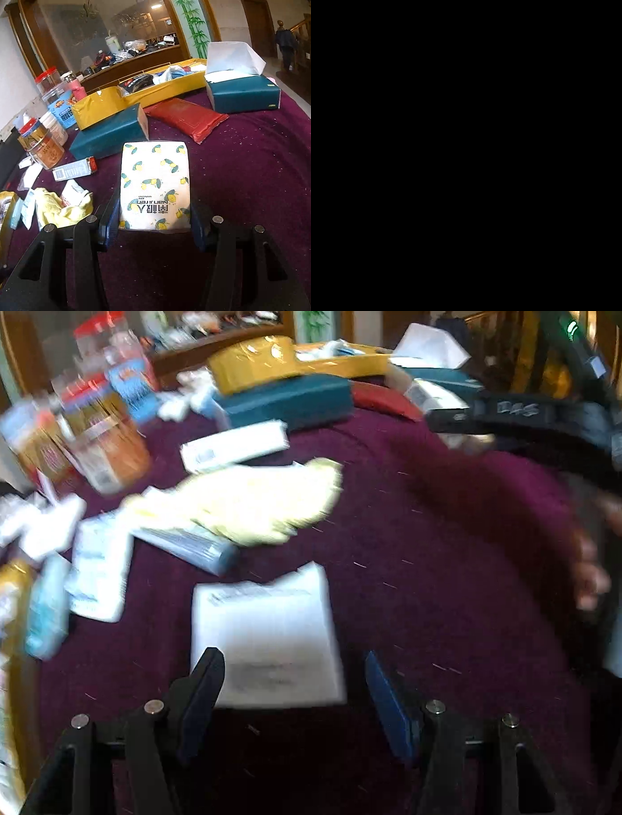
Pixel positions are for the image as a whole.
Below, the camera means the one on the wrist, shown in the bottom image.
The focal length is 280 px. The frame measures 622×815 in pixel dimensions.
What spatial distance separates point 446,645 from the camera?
136 millimetres

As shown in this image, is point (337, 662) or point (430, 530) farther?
point (430, 530)

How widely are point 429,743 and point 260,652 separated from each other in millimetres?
96

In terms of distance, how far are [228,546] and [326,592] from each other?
0.065m

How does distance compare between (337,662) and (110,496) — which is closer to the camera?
(337,662)

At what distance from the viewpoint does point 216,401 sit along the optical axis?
24.5 cm

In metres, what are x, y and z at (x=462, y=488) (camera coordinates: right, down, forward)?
(0.141, -0.070, 0.221)

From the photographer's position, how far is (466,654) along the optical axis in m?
0.132

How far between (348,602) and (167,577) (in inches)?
4.70

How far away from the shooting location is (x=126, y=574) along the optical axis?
0.554 ft

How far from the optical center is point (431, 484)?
22.2cm

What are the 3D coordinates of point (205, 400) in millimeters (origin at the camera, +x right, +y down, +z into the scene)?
(-138, -224, 307)

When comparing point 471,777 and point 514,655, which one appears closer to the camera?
point 471,777

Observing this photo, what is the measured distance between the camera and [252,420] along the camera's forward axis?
0.786 ft

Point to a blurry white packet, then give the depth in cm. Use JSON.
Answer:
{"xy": [266, 640], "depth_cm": 13.9}

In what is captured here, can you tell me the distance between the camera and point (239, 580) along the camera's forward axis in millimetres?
164

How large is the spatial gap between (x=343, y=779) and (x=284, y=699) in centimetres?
5.0

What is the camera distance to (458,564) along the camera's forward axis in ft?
0.557
